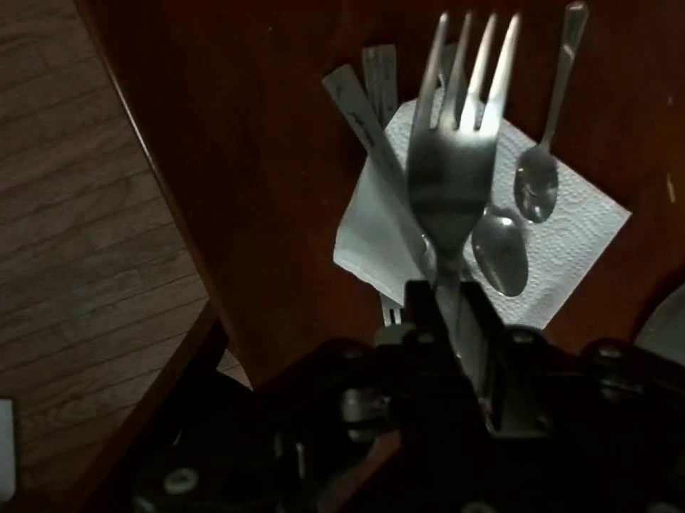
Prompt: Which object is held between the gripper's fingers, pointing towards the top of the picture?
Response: It is a metal fork.

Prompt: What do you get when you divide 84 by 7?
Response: 84 divided by 7 is 12.

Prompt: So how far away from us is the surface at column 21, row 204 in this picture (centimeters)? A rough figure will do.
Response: 110

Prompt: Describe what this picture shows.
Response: A dark gripper holds a metal fork above a reddish-brown wooden table, where spoons and other cutlery lie on and around a white paper napkin.

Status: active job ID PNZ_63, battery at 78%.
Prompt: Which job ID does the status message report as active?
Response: The active job ID is PNZ_63.

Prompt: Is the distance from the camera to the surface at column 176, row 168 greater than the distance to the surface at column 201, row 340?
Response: No.

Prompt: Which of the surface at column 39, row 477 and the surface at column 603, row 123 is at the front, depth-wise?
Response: surface at column 603, row 123

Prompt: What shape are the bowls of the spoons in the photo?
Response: The bowls of the spoons are oval.

